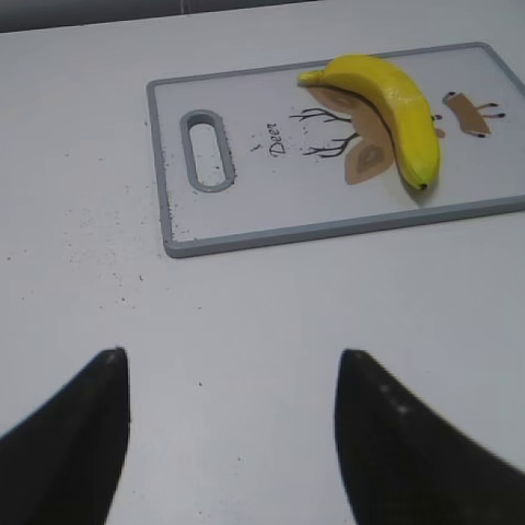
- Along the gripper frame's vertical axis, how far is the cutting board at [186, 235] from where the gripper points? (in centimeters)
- The gripper should go 7.0 cm down.
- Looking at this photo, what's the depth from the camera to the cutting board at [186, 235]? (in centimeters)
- Approximately 43.1 cm.
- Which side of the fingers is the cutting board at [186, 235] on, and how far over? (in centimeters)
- 3.3 cm left, more or less.
